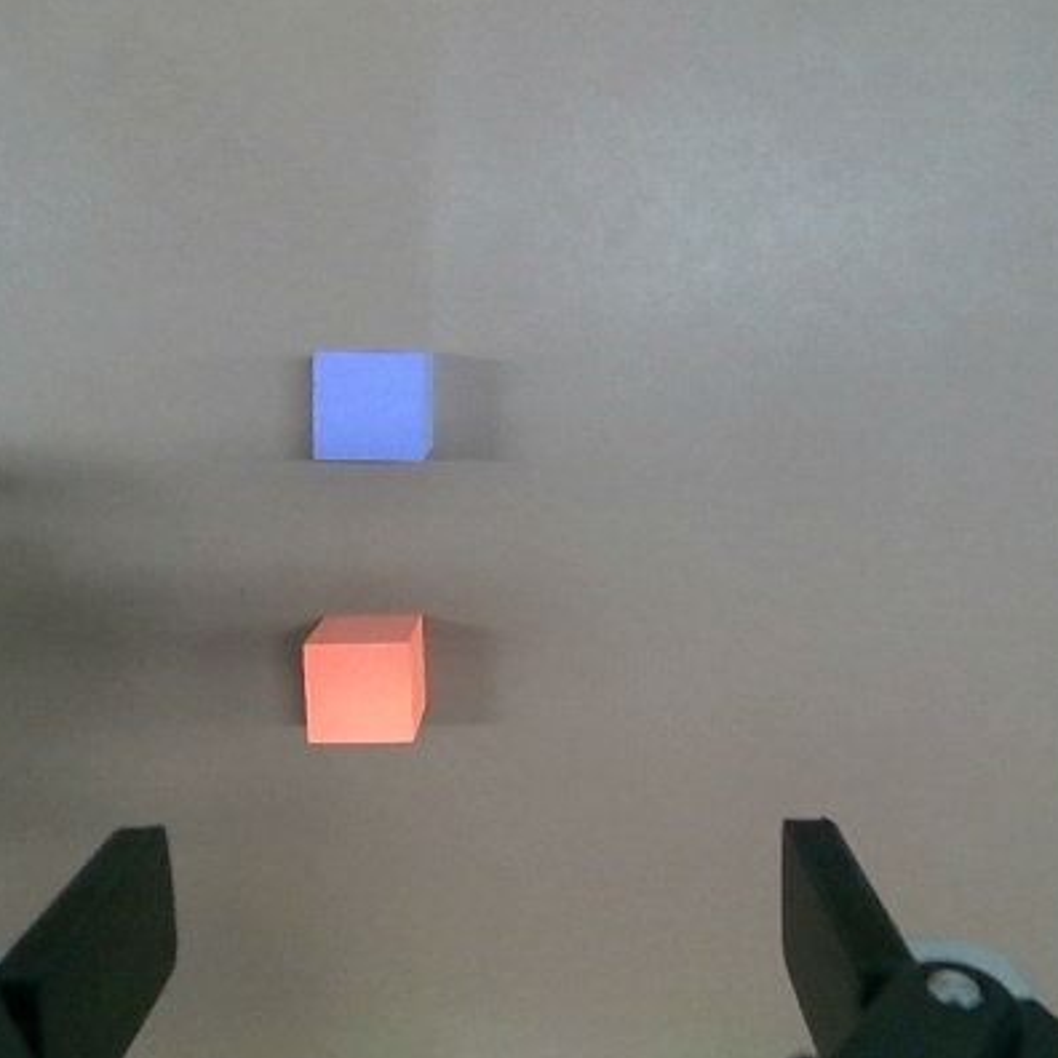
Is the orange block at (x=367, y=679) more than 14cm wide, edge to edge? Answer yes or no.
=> no
